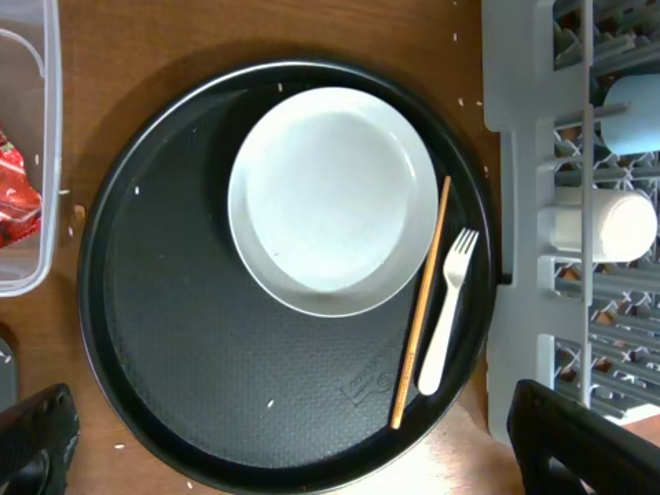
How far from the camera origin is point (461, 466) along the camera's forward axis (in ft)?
1.529

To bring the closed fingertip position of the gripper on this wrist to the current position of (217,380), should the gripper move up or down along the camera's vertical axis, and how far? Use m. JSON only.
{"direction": "down", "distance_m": 0.074}

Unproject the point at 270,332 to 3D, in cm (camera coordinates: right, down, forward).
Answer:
(-5.1, 7.1, 37.1)

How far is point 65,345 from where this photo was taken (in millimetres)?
311

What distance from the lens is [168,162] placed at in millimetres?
329

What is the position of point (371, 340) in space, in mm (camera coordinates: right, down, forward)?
(37, 84, 410)

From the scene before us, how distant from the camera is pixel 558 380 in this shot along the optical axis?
1.374 ft

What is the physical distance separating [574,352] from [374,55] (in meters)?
0.312

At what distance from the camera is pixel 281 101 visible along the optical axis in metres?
0.361

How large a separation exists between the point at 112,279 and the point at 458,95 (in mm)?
348

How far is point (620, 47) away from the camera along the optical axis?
0.385m

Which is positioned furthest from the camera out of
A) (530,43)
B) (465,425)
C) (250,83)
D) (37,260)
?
(465,425)

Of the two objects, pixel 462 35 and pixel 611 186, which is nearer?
pixel 462 35

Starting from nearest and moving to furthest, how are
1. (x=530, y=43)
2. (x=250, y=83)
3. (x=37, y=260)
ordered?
(x=37, y=260) → (x=250, y=83) → (x=530, y=43)

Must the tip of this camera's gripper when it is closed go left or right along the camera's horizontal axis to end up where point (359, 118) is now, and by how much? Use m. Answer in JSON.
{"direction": "right", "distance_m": 0.032}

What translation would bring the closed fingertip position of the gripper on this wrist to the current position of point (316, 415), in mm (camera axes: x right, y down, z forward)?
(-4, 115, 298)

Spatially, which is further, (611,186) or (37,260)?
(611,186)

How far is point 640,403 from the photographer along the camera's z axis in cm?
43.6

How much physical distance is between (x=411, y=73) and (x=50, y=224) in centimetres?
32.4

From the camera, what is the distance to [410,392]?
1.406 ft

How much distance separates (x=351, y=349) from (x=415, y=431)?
0.102 meters

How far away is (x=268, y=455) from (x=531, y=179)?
13.02 inches

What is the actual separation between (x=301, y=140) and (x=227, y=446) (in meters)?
0.259

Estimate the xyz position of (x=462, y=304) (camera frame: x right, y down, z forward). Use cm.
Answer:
(12.8, 5.6, 44.5)

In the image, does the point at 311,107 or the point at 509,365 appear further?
the point at 509,365

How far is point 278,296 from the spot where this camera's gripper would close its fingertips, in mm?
260

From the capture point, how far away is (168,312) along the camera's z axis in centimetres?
33.7
